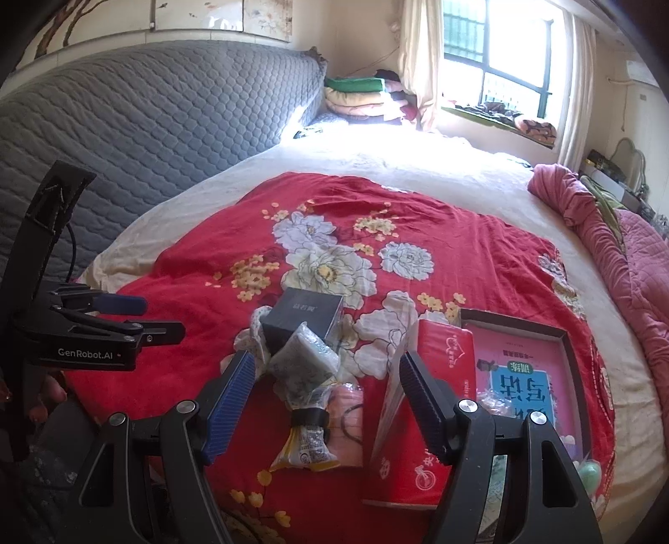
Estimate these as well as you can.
Operator: How far away does the grey quilted headboard at pixel (146,125) sit from the point where this was shot in millimetres? Return JSON.
Robot: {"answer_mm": 487}
Operator: What is the Euclidean distance between the point at (266,135) and the grey quilted headboard at pixel (146,125) in millimetres? Return JSON.
Robot: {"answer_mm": 632}
Operator: What distance separates the yellow-ended packet at pixel (305,443) from the camera in millimetres? Return JSON.
Robot: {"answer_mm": 203}
Operator: Which is at less depth: the point at (537,387) or the point at (551,257)? Return JSON.
Robot: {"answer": "point at (537,387)"}
Operator: Give the depth of the point at (182,299) relative to the camera. [millimetres] Return JSON.
Robot: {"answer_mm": 356}
Operator: Which is the more distant of the tissue pack at pixel (302,362) and the point at (386,171)? Return JSON.
Robot: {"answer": "point at (386,171)"}
